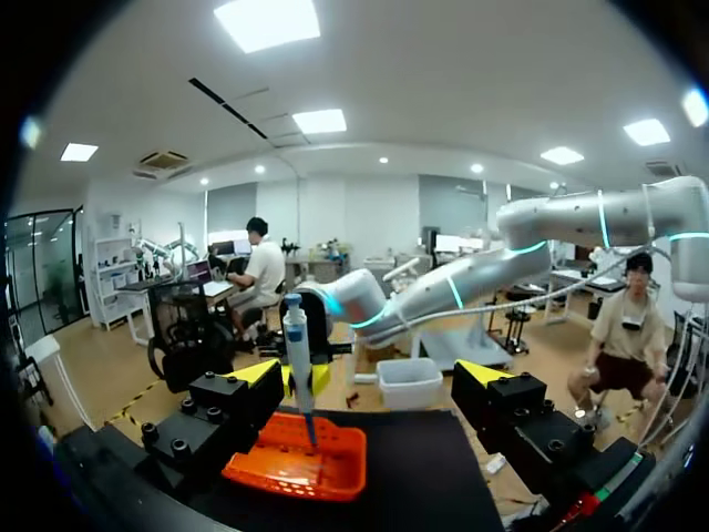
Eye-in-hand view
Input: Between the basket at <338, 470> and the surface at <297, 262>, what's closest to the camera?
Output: The basket at <338, 470>, it seems.
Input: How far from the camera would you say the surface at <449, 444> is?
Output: 0.38 metres or so.
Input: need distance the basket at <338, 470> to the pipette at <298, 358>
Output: About 0.30 metres, straight-line.
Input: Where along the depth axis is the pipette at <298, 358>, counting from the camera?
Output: About 0.23 metres from the camera.
